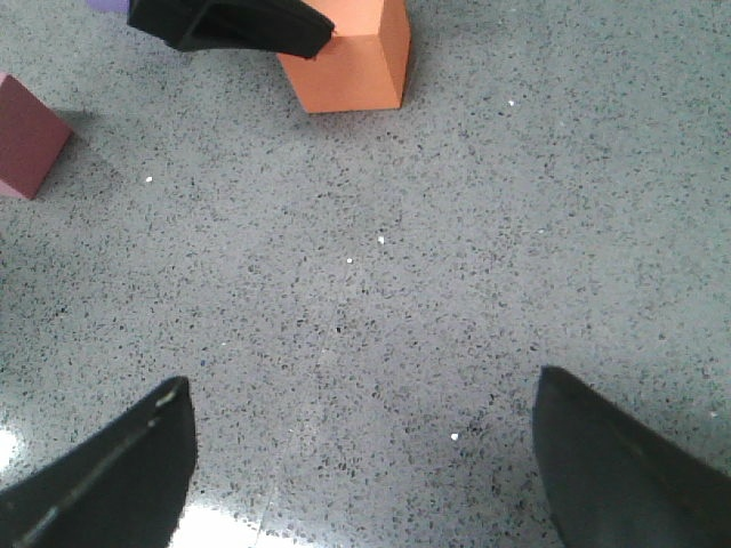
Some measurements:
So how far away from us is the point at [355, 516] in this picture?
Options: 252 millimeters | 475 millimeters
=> 252 millimeters
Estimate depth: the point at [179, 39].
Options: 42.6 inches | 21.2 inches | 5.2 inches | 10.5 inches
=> 10.5 inches
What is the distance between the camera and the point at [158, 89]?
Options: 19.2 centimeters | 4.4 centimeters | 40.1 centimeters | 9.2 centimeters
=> 40.1 centimeters
